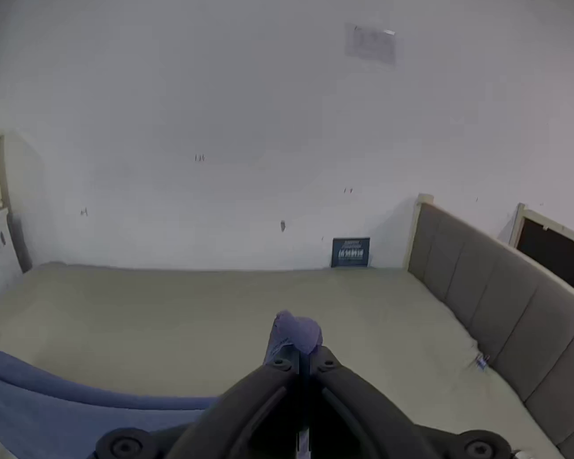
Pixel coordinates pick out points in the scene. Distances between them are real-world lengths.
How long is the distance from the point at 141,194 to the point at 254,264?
0.591m

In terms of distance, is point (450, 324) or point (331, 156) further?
point (331, 156)

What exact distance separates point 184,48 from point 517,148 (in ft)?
5.750

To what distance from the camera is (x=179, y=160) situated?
3.100 feet

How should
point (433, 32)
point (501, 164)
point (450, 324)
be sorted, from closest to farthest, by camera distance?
point (450, 324), point (433, 32), point (501, 164)

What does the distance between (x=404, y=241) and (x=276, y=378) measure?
3.920ft

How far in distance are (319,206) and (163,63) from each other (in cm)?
89.5

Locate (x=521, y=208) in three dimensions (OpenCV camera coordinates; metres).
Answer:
(1.432, -0.146, 1.090)

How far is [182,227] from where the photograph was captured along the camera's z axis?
1.039 metres

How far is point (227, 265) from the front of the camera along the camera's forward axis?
1.112 meters

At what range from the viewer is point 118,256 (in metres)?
1.061

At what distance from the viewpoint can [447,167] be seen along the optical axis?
3.319 feet

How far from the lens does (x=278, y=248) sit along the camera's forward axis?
110.4 centimetres

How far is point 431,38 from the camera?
2.595 feet

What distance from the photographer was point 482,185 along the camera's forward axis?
1049mm

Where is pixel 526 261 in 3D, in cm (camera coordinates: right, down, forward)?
(60.5, 7.6, 43.8)

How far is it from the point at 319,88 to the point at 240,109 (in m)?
0.316

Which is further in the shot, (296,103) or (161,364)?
(296,103)

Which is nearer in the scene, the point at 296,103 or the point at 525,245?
the point at 296,103

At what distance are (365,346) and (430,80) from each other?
3.621ft

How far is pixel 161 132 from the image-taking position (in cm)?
89.8

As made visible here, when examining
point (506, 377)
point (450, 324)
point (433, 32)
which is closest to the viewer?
point (506, 377)

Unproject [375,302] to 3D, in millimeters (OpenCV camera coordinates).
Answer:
(310, 259, 827)
